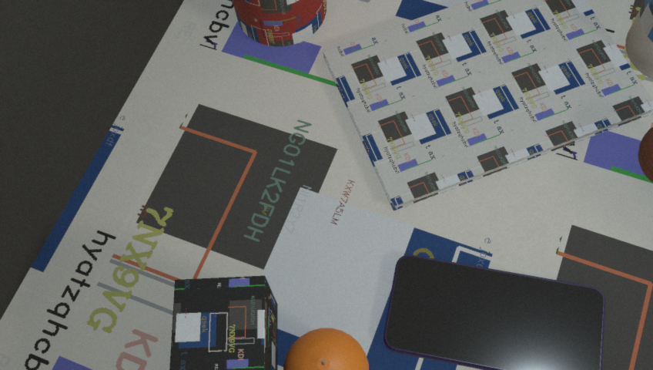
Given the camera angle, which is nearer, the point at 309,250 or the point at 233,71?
the point at 309,250

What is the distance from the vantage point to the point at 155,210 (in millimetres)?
621

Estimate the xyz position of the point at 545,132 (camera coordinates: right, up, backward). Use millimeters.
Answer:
(183, 44, -618)

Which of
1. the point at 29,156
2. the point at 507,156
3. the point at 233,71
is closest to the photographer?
the point at 29,156

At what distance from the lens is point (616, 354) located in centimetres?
54.9

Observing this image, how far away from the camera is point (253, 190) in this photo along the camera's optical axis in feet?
2.044

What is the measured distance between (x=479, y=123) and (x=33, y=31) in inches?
13.96

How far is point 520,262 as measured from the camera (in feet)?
1.912

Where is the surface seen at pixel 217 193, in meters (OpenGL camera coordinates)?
(-0.092, -0.007, -0.623)

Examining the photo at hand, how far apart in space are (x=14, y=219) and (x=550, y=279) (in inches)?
16.24

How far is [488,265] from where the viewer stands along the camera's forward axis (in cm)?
58.3

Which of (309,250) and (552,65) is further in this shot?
(552,65)

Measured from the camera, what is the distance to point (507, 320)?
556mm

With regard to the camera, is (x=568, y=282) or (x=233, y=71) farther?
(x=233, y=71)

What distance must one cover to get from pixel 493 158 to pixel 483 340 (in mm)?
151

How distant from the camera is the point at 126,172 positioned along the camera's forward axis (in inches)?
25.08

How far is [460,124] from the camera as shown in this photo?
2.053 feet

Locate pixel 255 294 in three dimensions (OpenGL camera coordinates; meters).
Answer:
(-0.049, -0.075, -0.508)

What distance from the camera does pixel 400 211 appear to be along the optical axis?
0.607 meters

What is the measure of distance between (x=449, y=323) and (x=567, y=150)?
0.183 m

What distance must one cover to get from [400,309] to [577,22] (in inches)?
12.15

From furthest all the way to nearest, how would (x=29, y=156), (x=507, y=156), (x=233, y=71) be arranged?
(x=233, y=71)
(x=507, y=156)
(x=29, y=156)

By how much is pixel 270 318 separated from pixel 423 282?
12.3cm
